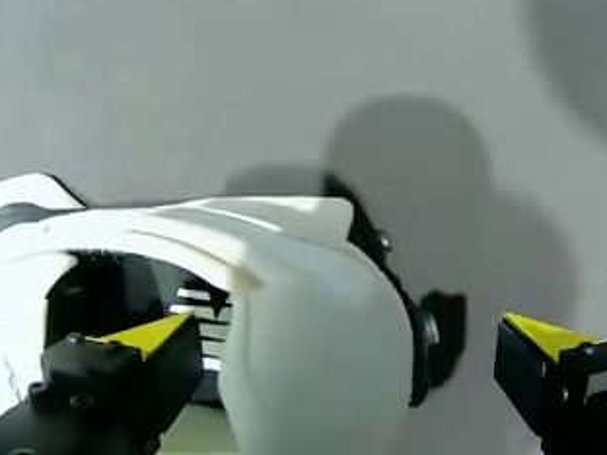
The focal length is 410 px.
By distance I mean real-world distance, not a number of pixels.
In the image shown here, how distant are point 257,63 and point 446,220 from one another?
108 millimetres

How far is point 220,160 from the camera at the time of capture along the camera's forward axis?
0.177m

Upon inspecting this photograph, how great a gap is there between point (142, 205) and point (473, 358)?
0.167 metres

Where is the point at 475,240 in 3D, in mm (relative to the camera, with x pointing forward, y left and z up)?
(167, -73, -7)

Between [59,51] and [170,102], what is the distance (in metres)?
0.085

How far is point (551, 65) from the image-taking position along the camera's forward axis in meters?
0.156

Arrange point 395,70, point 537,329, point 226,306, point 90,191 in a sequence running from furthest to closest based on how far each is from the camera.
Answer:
point 90,191 > point 395,70 > point 226,306 > point 537,329

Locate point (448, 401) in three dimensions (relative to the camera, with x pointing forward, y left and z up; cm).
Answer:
(17.3, -6.4, -8.4)

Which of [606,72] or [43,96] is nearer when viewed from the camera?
[606,72]

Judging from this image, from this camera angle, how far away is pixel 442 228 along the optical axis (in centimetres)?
16.8

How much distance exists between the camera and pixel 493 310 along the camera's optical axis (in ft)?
0.550

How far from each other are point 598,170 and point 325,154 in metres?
0.130

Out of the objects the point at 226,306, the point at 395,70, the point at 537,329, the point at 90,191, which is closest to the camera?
the point at 537,329

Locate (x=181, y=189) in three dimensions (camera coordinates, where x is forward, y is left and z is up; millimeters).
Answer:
(180, 55, 16)

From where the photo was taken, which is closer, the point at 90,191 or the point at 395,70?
the point at 395,70

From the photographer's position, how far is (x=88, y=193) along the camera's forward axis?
7.34 inches

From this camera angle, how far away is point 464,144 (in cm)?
16.4

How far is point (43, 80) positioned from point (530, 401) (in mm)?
255

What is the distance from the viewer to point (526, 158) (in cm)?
16.1

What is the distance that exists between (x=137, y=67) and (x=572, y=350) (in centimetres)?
20.4

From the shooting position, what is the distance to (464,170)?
0.165 m

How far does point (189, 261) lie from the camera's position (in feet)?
0.295

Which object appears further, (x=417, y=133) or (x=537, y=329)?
(x=417, y=133)
